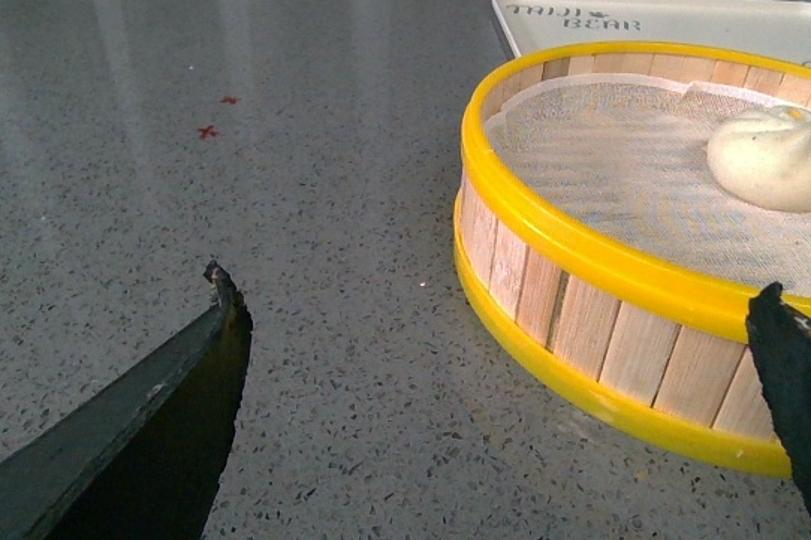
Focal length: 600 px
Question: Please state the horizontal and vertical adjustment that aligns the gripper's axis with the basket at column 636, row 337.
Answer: right: 0.050m / down: 0.058m

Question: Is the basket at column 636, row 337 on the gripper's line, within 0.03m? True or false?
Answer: false

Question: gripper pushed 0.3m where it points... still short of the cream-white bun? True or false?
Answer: false

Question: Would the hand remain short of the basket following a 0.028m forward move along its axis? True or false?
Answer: true

